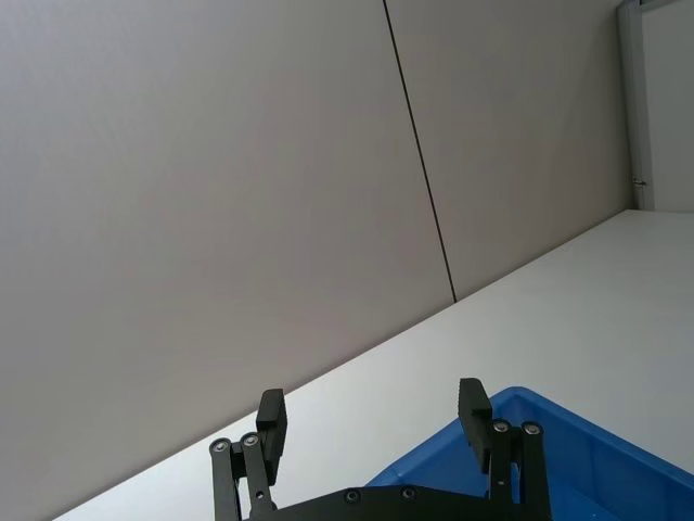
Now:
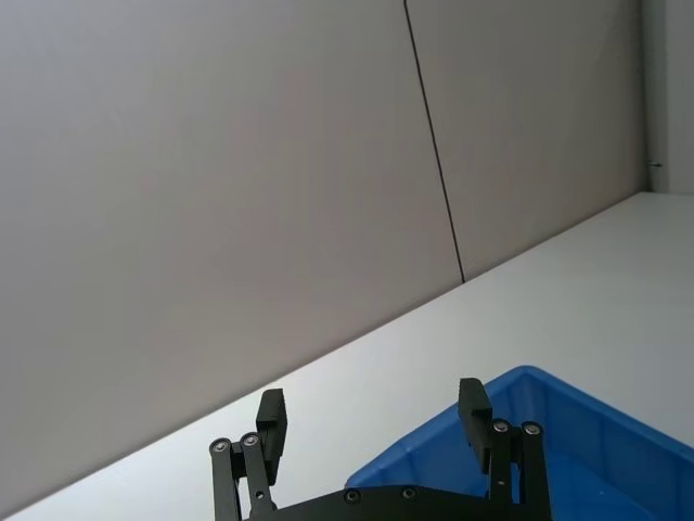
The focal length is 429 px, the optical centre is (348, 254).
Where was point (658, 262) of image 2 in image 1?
[644, 280]
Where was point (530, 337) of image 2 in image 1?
[522, 355]
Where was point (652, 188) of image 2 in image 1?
[638, 206]
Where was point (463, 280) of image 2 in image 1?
[455, 299]
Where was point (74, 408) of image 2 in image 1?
[74, 433]
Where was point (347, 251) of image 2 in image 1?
[343, 272]
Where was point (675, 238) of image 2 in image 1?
[659, 256]
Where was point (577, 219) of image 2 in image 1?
[566, 237]
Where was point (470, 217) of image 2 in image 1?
[462, 237]
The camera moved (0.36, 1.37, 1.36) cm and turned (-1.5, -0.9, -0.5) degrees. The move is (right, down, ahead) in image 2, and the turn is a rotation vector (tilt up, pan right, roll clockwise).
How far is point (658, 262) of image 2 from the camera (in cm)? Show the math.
Same point in image 1: (644, 280)
Lens distortion: small
With the camera's turn undone = (644, 280) rotated by (1.5, 0.9, 0.5) degrees = (653, 272)
Disparity in y = 272 - 262 = 10 px
Pixels from centre = 272 - 254 = 18 px
Depth = (focal length × move down - pixels from centre × move ahead) / disparity = (429 × 1.37 - 18 × 1.36) / 10 = (587.73 - 24.48) / 10 = 563.25 / 10 = 56.3 cm
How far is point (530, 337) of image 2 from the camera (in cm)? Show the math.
Same point in image 1: (522, 355)
Lens distortion: small
With the camera's turn undone = (522, 355) rotated by (1.5, 0.9, 0.5) degrees = (528, 345)
Disparity in y = 345 - 337 = 8 px, too small to triangulate
Depth by eye ≈ 48.9 cm
